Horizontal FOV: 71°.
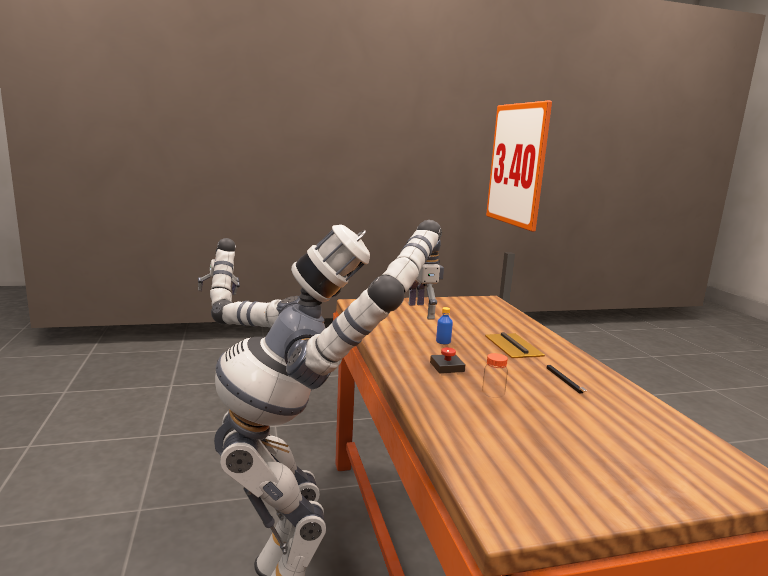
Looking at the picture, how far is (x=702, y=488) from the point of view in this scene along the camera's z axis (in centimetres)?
120.6

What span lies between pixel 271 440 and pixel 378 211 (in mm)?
2757

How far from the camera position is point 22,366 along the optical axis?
140.02 inches

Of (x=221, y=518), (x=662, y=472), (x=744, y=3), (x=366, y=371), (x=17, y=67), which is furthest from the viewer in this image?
(x=744, y=3)

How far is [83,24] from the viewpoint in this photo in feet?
11.20

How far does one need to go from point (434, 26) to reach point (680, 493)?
11.973 feet

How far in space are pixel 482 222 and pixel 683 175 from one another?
1957 millimetres

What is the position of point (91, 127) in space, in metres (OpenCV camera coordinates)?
(-1.931, -1.060, 3.577)

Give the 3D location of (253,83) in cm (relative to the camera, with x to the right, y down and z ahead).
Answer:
(-90.4, -141.6, 375.3)

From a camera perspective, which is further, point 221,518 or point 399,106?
point 399,106

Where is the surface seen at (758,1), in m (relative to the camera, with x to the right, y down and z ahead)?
(3.797, -2.905, 5.494)

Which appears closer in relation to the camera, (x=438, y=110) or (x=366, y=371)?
(x=366, y=371)

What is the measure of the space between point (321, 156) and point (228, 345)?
1.58 metres

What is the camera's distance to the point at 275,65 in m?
3.76

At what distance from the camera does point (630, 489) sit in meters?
1.19

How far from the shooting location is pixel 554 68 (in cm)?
427.1

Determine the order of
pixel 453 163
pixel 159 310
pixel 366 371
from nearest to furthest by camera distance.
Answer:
pixel 366 371
pixel 159 310
pixel 453 163

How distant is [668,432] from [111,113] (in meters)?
3.68

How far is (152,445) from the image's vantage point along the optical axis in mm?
2755

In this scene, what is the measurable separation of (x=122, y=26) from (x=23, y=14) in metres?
0.56

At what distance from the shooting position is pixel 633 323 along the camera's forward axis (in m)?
5.14

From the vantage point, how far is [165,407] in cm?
313.5
